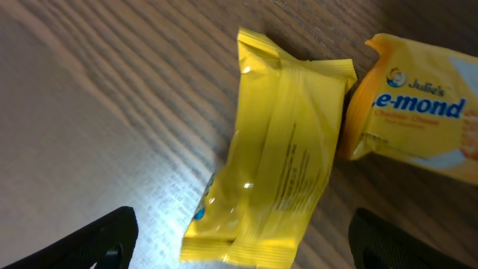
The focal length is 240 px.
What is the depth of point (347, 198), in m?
0.136
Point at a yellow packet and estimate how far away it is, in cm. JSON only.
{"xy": [246, 230], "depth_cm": 11.6}
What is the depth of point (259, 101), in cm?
10.7
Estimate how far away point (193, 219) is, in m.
0.124
